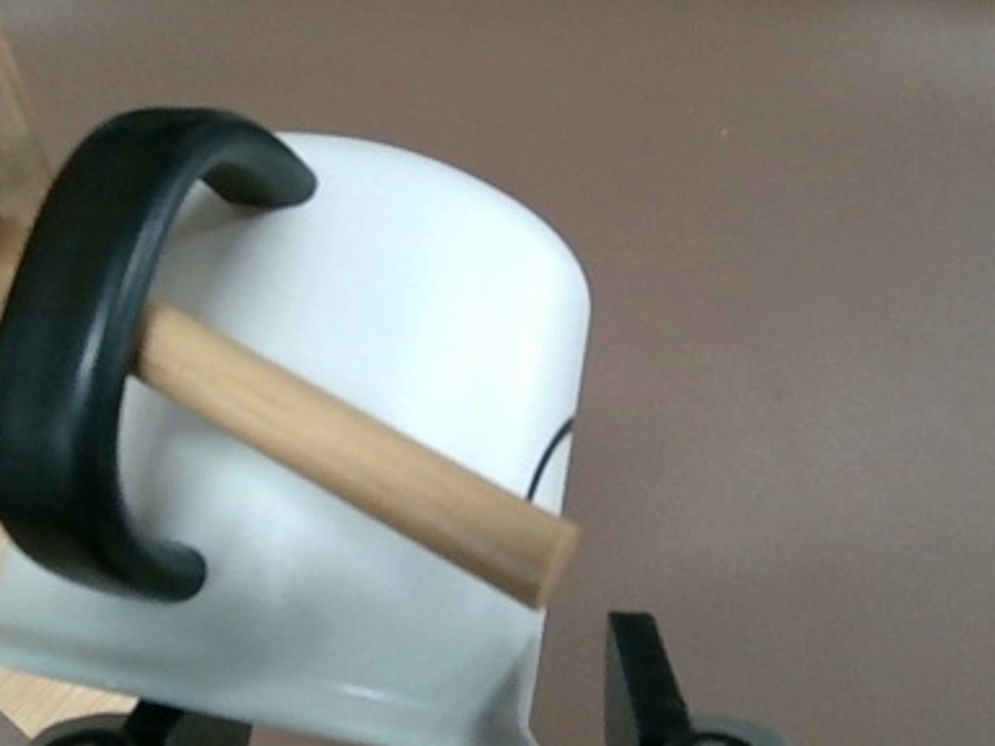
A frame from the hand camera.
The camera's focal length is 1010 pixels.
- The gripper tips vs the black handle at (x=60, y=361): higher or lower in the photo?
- In the photo, the gripper tips appear lower than the black handle at (x=60, y=361).
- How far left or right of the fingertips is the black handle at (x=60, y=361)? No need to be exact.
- About 1in left, I think.
